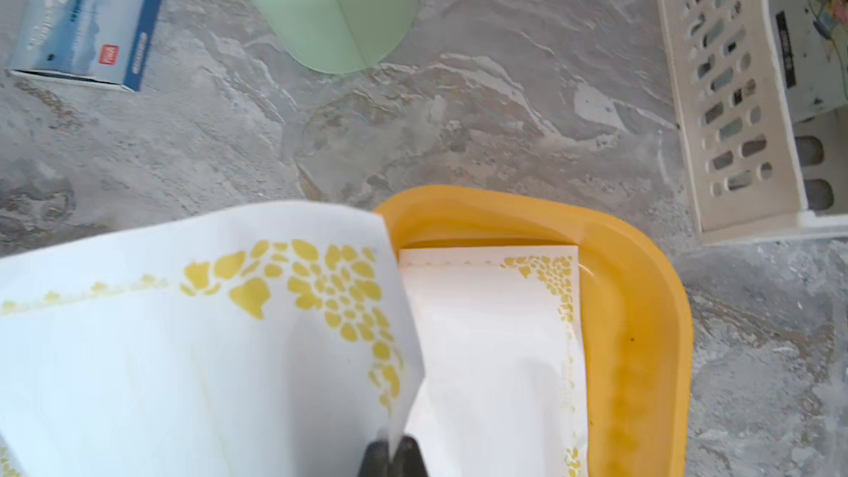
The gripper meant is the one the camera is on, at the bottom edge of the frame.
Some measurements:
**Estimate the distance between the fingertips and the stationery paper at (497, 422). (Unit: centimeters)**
Close to 19.8 cm.

